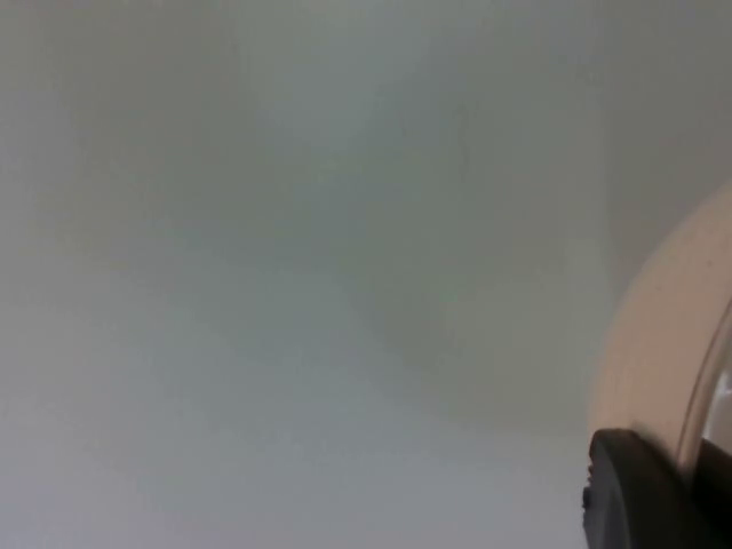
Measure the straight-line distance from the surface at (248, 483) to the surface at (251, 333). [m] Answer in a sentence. The surface at (248, 483) and the surface at (251, 333) are 0.050m apart.
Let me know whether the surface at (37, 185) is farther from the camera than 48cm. no
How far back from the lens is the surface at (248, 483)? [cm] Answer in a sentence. Looking through the camera, the surface at (248, 483) is about 23.3cm away.
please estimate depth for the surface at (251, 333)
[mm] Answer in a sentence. Relative to the camera, the surface at (251, 333) sits at a depth of 226mm.
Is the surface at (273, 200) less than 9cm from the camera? no
